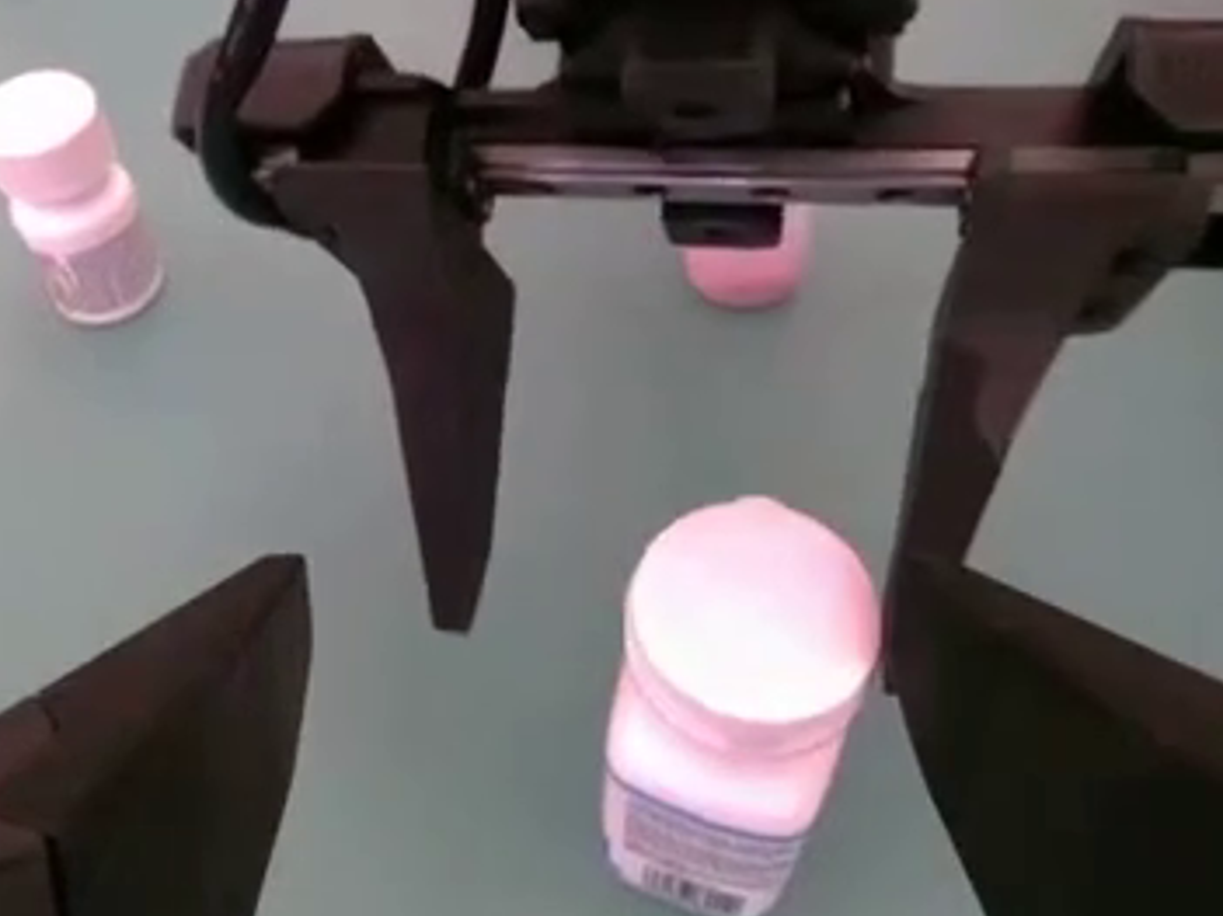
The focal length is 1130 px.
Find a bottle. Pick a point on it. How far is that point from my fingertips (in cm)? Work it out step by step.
Where the fingertips would meet: pixel (596, 594), depth ≈ 10.9 cm
Bottle: pixel (740, 708), depth ≈ 16.4 cm
Forward = object depth − fingertip depth = 16.4 − 10.9 = 5.5 cm
Right of the fingertips ≈ 2.6 cm
Down from the fingertips ≈ 2.6 cm
Straight-line distance = √(forward² + right² + down²) = √(5.5² + 2.6² + 2.6²) = 6.6 cm
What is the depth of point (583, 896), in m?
0.23
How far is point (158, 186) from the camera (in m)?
0.38
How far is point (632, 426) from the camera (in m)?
0.30
